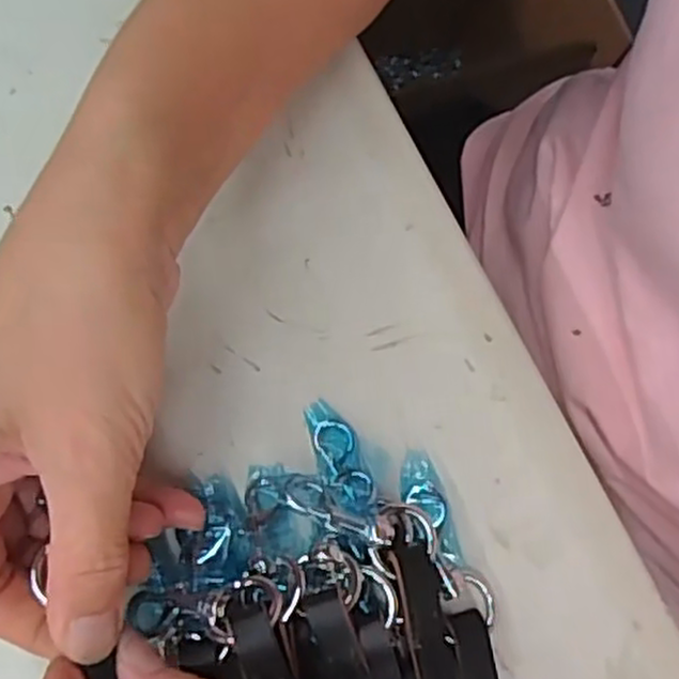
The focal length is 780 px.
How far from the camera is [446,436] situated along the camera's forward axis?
10.75 inches

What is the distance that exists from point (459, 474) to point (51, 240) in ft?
0.508

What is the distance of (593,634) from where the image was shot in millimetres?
259

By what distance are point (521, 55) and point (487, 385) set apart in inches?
26.32

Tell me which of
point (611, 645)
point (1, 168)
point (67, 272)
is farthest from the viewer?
point (1, 168)

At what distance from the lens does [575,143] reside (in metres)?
0.375

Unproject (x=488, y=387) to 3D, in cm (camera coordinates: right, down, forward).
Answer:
(5.2, 1.7, 27.7)

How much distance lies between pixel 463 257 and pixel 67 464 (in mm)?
162

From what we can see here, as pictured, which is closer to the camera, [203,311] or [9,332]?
[9,332]

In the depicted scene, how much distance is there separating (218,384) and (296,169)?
88mm

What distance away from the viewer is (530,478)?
0.893 feet

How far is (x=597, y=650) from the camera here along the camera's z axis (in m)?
0.257

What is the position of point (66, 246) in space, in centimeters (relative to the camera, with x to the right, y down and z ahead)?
(-6.6, -2.3, 18.7)

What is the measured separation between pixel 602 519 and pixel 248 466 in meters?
0.121

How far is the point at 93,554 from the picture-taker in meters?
0.197

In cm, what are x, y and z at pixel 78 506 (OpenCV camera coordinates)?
(-6.6, 4.2, 19.4)

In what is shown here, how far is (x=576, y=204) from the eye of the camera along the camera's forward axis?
0.357 m

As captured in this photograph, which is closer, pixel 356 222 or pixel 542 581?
pixel 542 581

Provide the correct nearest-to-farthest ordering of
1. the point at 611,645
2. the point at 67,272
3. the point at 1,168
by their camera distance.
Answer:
the point at 67,272 < the point at 611,645 < the point at 1,168

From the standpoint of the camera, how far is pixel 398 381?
278 mm

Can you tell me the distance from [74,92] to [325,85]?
9.8 centimetres

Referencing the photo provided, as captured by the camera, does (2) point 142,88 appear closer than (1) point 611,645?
Yes

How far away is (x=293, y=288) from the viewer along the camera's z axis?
285mm
